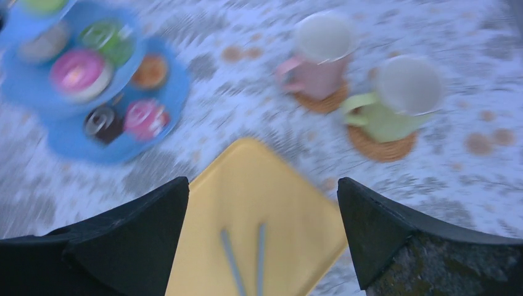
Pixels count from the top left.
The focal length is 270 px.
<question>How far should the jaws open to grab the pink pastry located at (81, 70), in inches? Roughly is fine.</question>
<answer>about 3 inches</answer>
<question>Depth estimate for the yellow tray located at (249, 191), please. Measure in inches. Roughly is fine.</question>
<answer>about 16 inches</answer>
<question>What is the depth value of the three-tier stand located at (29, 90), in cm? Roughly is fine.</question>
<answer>about 36 centimeters</answer>
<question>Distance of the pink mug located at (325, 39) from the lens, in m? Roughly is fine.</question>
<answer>about 0.34 meters</answer>
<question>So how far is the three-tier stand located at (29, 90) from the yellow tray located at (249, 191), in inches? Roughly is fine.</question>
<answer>about 13 inches</answer>
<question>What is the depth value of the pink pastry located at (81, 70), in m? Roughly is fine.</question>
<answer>about 0.33 meters</answer>
